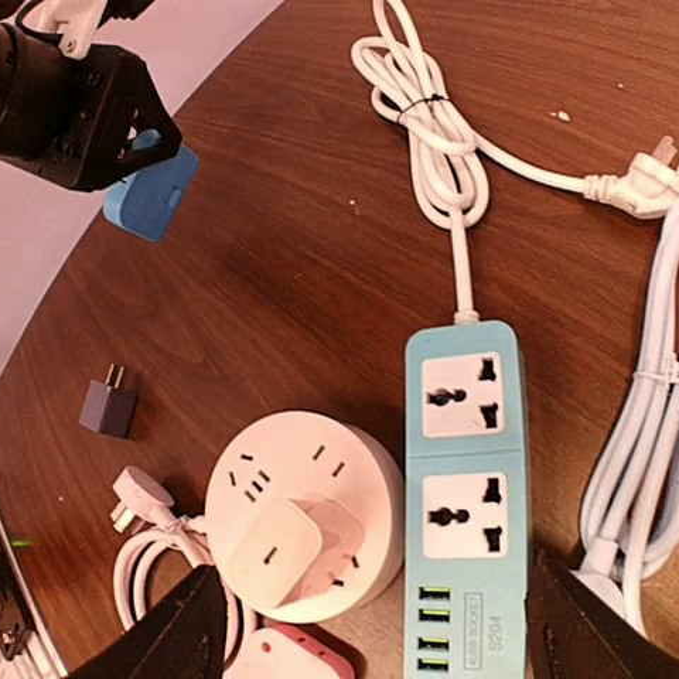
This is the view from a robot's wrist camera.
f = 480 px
The side-to-side move that centers the gripper on the blue plug at (152,191) is 13.9 centimeters left.
Relative to the jaws, the side-to-side position of the teal power strip at (468,468) is 3.8 centimeters right.
Among the round pale socket at (307,517) and the dark adapter at (109,405), the end effector's fingertips are closer to the round pale socket.
The side offset from the fingertips to the pale adapter plug at (285,543) works out to 3.2 centimeters left.
Only counting the approach direction, the blue plug at (152,191) is forward of the fingertip plane by 22.2 centimeters.
